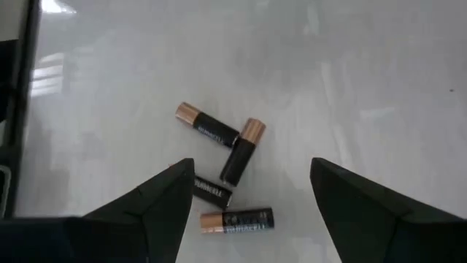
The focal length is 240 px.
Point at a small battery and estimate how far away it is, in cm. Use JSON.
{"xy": [208, 191], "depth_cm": 15.8}
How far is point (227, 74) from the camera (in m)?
0.191
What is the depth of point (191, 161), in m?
0.101
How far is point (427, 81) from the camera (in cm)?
17.3
